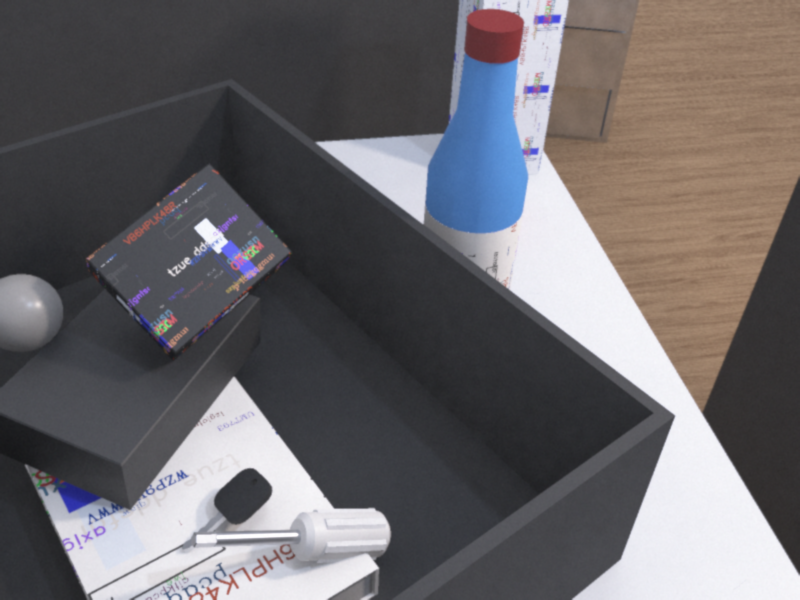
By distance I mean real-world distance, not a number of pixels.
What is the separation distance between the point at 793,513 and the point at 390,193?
2.162 ft

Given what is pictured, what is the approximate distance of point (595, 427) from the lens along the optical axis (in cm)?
43.0

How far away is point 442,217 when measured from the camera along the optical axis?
50.0cm

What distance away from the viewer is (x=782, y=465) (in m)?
1.032

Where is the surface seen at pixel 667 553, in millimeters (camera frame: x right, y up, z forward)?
(149, -141, 473)

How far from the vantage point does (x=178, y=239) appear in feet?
1.516

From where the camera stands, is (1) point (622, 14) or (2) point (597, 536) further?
(1) point (622, 14)

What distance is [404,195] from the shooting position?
72.7cm

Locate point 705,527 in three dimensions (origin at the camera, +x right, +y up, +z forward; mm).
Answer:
(175, -130, 487)

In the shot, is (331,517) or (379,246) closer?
(331,517)

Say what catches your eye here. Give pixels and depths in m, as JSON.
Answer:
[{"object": "bottle", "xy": [482, 151], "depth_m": 0.472}, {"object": "box", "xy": [188, 261], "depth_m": 0.461}]

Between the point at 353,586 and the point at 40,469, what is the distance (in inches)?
7.11

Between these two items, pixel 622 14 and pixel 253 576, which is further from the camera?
pixel 622 14

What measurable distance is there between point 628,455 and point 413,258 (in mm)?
183

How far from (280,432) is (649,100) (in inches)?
73.35

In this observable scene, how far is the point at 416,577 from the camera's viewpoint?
453 millimetres

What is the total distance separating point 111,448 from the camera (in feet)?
1.403

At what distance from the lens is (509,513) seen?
1.593ft
